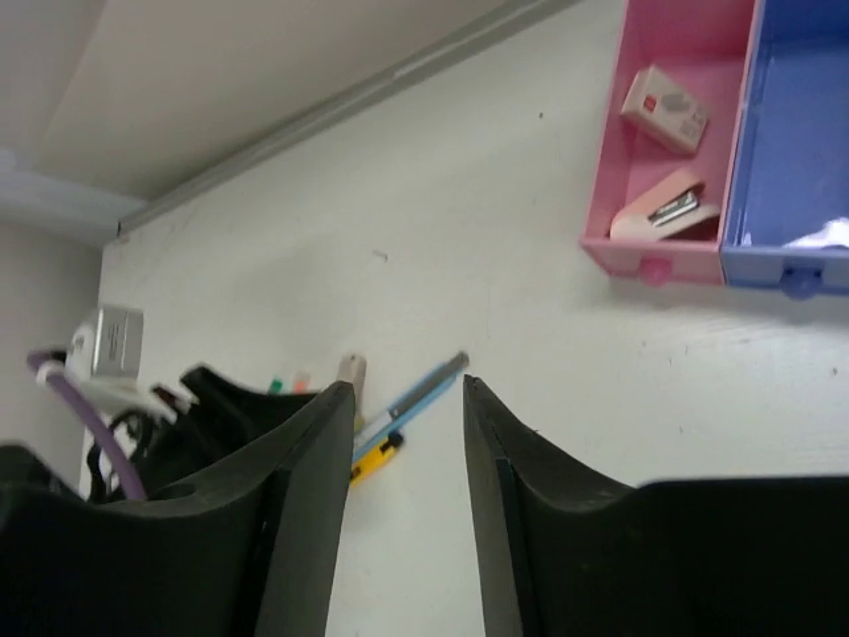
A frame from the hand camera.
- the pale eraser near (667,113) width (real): 3.5 centimeters
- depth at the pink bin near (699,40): 34.2 centimeters
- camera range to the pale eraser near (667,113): 32.8 centimeters
